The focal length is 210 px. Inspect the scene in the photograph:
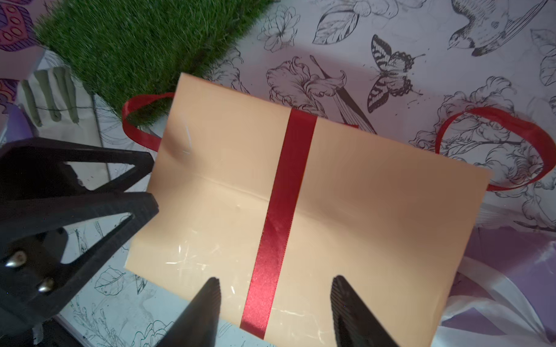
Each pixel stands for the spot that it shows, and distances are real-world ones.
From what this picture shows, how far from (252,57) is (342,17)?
0.135 metres

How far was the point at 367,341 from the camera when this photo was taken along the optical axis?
0.203 feet

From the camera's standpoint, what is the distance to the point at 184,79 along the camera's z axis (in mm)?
167

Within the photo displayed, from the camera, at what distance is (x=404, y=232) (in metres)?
0.141

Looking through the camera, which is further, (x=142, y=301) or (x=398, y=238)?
(x=142, y=301)

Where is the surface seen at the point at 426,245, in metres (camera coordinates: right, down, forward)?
(0.099, 0.045, 0.140)

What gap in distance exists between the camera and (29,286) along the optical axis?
0.100 metres

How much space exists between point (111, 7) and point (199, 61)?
0.147 metres

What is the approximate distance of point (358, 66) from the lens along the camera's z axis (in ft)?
0.917

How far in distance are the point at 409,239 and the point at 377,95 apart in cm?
19.7

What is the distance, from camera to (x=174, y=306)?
0.306 m

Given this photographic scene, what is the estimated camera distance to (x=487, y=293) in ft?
0.587

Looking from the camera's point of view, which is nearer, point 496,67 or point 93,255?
point 93,255

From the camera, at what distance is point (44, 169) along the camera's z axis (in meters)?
0.138

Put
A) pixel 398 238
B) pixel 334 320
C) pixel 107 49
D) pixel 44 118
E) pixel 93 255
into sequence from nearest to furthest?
1. pixel 334 320
2. pixel 93 255
3. pixel 398 238
4. pixel 107 49
5. pixel 44 118

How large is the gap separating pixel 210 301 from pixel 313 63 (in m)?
0.292

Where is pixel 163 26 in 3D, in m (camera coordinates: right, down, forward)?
(-0.162, -0.196, 0.289)

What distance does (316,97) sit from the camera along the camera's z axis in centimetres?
28.6

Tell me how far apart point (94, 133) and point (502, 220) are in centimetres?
58.4

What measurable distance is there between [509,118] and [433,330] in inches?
10.40

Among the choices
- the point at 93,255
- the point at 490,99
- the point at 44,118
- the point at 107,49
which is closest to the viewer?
the point at 93,255

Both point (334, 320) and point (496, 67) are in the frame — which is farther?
point (496, 67)

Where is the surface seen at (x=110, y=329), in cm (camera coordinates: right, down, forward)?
(-26.3, 22.9, 32.0)
